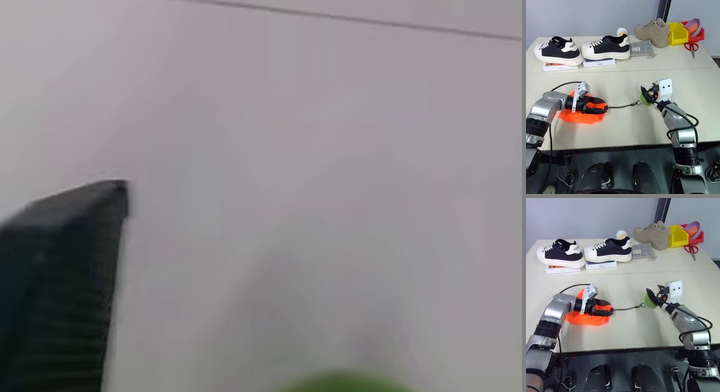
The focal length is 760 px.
Judging from the image, how far is pixel 329,320 from pixel 268,302? In centimetres, please. That's roughly 1.5 cm.
How far is pixel 92,326 from me, looking through this camera? In centimetres, please. The depth is 8.7 cm.
What's the depth of pixel 92,257 in this frame? In centimetres, please. It's roughly 8.8 cm from the lens.
